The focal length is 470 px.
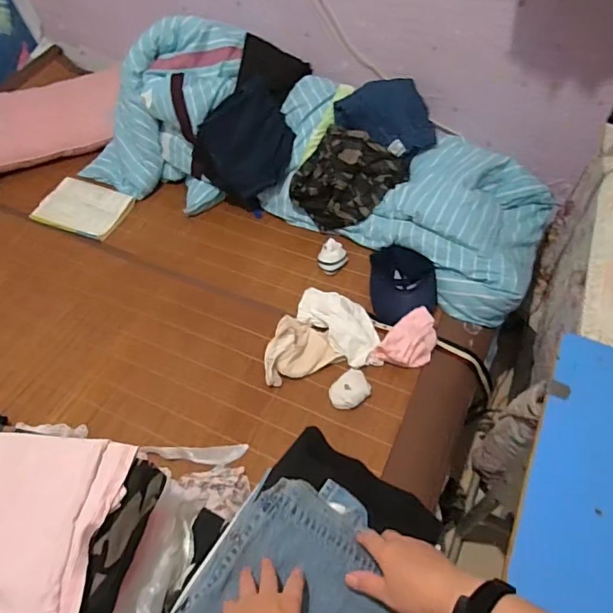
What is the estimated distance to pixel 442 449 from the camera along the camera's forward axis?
3.276ft

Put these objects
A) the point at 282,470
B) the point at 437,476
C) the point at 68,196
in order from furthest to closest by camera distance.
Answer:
the point at 68,196 → the point at 437,476 → the point at 282,470

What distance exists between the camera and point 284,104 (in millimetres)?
1395

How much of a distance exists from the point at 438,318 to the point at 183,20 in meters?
1.095

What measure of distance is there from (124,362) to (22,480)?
0.466 metres

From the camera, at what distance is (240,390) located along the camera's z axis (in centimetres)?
106.3

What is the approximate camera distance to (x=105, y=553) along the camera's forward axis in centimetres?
64.5

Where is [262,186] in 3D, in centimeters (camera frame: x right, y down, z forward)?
(-13.4, -35.9, 140.0)

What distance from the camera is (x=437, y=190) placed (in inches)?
47.65

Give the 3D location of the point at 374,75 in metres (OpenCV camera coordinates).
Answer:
(0.211, -0.720, 1.451)

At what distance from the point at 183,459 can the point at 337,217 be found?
76.8 cm

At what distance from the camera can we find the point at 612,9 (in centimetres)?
109.7

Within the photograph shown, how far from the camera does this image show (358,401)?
3.414ft

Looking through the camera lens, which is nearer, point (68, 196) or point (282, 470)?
point (282, 470)

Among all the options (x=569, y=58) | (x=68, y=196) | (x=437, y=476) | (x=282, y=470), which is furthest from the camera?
(x=68, y=196)

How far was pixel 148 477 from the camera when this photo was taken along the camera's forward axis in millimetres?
719

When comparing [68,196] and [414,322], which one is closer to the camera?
[414,322]

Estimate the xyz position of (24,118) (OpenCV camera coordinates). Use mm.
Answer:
(-957, -637, 1583)

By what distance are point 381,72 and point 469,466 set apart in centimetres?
120.8

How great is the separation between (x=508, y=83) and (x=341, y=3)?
0.532 meters

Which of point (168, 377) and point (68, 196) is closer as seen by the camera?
point (168, 377)

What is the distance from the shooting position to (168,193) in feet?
4.892

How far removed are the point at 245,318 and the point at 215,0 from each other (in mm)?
1088
